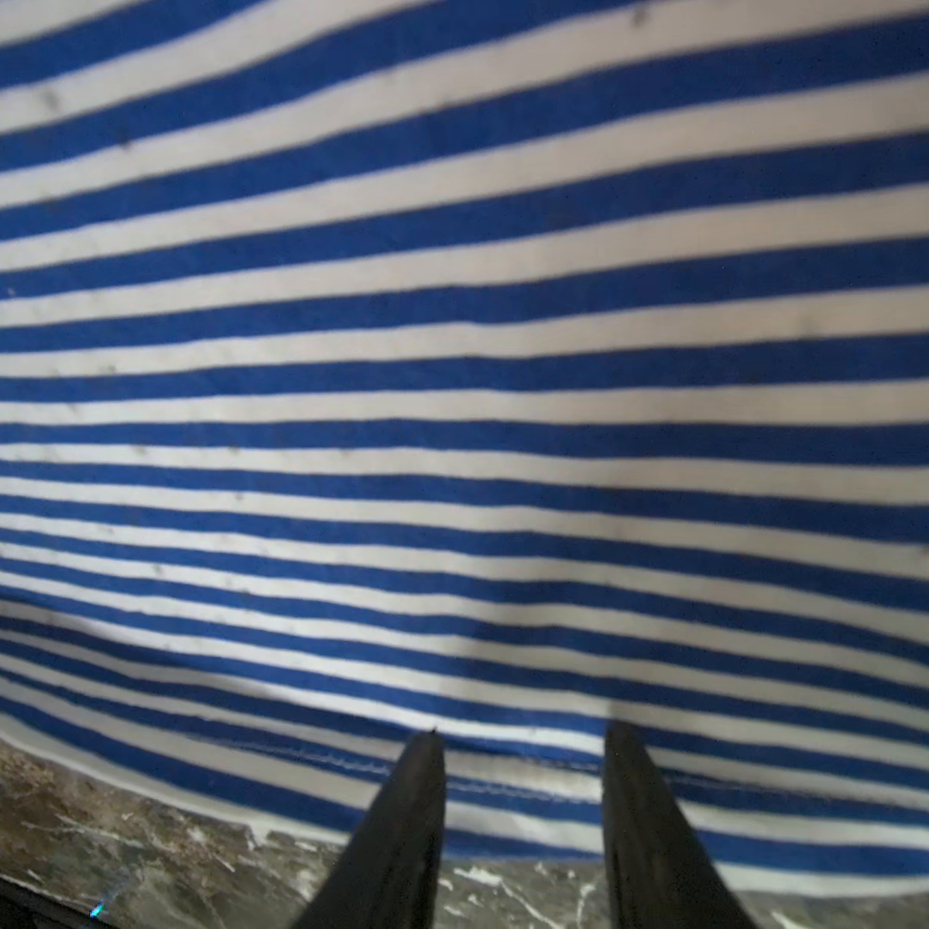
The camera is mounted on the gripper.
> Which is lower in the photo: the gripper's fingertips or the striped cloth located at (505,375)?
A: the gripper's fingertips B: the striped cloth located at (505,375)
A
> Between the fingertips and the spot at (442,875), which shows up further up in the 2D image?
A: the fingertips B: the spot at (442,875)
A
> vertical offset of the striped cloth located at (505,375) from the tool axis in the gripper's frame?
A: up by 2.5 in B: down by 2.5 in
A
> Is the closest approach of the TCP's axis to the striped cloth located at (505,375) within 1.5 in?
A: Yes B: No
B
